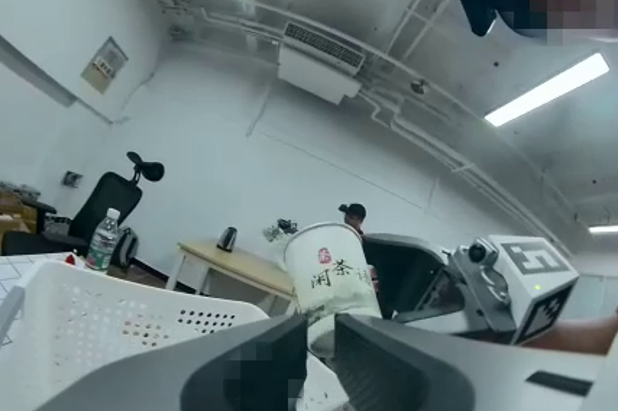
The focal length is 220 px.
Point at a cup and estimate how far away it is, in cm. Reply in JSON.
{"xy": [324, 258], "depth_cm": 15.6}
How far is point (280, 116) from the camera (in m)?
2.66
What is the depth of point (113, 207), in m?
1.01
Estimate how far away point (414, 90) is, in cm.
191.6
